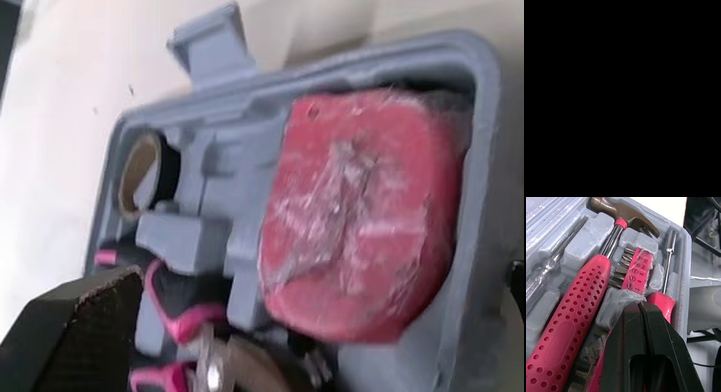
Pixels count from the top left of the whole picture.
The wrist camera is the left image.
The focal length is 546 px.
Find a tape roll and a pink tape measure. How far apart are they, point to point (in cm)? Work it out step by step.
Tape roll: pixel (141, 171), depth ≈ 23.5 cm
Pink tape measure: pixel (353, 210), depth ≈ 11.6 cm
Difference across the image ≈ 7.9 cm
Depth difference = 23.5 − 11.6 = 11.9 cm
Total distance = √(difference across the image² + depth difference²) = √(7.9² + 11.9²) = 14.3 cm
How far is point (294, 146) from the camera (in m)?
0.132
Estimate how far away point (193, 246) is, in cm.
17.8
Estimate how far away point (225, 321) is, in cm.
16.3
